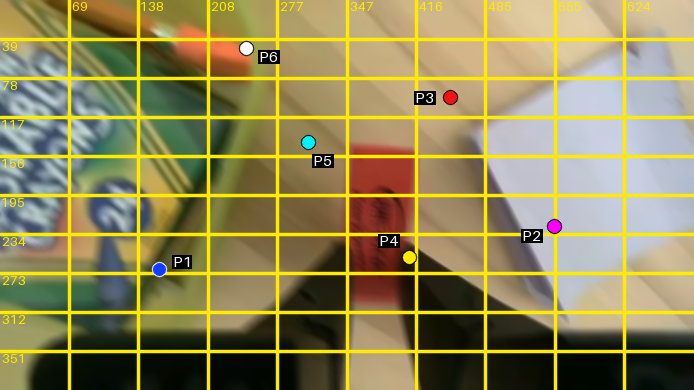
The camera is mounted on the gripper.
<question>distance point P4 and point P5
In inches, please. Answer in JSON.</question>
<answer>{"answer_in": 2.2}</answer>
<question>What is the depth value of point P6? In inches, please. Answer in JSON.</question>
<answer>{"answer_in": 4.4}</answer>
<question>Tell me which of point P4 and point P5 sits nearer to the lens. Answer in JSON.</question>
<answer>{"answer": "point P4"}</answer>
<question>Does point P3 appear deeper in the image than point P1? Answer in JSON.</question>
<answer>{"answer": true}</answer>
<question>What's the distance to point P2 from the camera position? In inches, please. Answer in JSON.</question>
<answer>{"answer_in": 6.1}</answer>
